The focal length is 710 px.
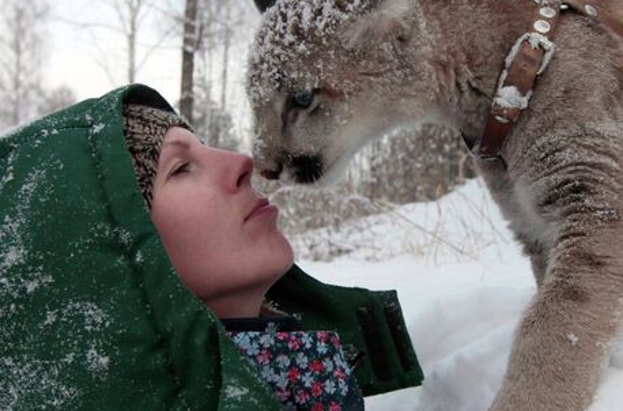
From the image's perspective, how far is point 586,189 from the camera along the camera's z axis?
6.47ft

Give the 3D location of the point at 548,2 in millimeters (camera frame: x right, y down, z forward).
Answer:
(798, -683, 2366)

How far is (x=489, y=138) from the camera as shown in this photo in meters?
2.22

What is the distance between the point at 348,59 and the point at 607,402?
4.70ft

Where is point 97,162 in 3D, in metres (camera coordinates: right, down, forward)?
(-0.42, -0.08, 1.43)

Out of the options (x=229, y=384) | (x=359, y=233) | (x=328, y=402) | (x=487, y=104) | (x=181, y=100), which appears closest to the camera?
(x=229, y=384)

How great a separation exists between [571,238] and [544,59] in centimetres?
59

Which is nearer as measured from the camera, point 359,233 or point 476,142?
point 476,142

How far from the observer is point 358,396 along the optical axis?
1.67 metres

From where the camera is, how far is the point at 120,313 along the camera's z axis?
1312 millimetres

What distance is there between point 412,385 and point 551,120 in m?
0.91

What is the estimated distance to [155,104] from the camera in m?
2.08

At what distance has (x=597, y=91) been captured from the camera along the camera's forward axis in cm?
211

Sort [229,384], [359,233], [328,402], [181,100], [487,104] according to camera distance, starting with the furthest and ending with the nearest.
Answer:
[181,100]
[359,233]
[487,104]
[328,402]
[229,384]

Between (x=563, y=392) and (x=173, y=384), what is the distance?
84cm

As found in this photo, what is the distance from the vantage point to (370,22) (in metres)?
2.39

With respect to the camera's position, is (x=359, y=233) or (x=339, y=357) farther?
(x=359, y=233)

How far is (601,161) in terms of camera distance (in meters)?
1.99

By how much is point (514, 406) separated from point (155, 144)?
1077 mm

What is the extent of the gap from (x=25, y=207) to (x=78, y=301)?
0.69 feet

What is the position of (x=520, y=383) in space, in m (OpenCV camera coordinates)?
(0.48, 0.41, 1.59)

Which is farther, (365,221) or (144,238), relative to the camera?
(365,221)

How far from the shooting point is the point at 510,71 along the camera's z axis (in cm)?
215
